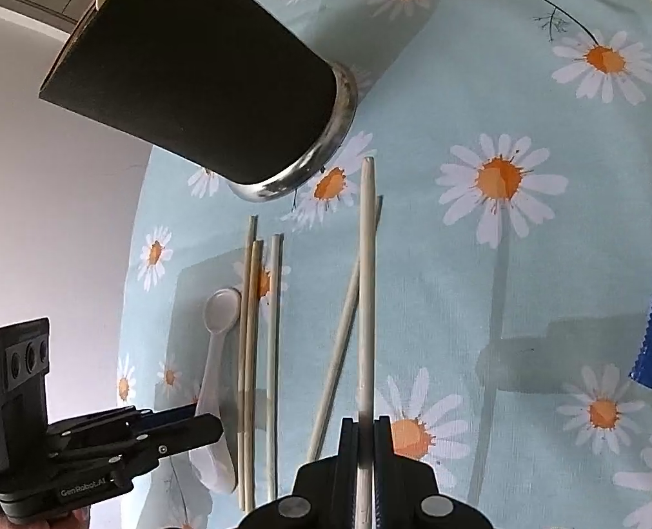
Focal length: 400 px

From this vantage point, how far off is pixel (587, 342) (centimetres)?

Approximately 13.6 centimetres.

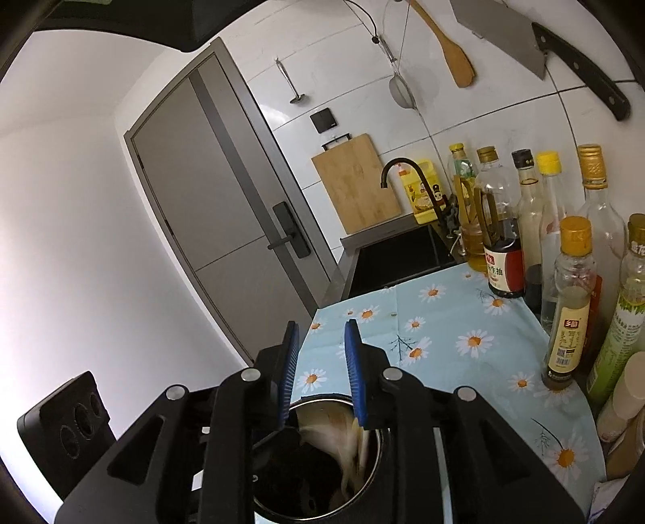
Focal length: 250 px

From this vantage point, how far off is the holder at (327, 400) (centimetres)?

Approximately 16.6 centimetres.

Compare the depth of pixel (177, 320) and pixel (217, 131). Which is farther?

Pixel (177, 320).

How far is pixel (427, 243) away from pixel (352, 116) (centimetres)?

Approximately 58.2 centimetres.

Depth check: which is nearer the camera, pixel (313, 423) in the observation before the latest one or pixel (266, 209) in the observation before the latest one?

Pixel (313, 423) in the observation before the latest one.

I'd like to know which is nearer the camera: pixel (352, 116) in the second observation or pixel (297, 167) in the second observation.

Pixel (352, 116) in the second observation.

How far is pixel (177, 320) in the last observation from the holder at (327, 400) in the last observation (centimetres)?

Approximately 147.7 centimetres.

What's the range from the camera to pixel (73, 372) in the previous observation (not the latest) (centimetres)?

Approximately 117.5 centimetres.

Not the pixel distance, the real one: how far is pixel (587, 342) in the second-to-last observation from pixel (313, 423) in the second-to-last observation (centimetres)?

Approximately 14.6 centimetres.

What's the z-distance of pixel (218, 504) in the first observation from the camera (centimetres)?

Approximately 23.3 centimetres.

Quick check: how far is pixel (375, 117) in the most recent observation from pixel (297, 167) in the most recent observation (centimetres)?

Approximately 39.5 centimetres.

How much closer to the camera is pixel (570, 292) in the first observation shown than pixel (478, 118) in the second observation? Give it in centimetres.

21.5 centimetres.

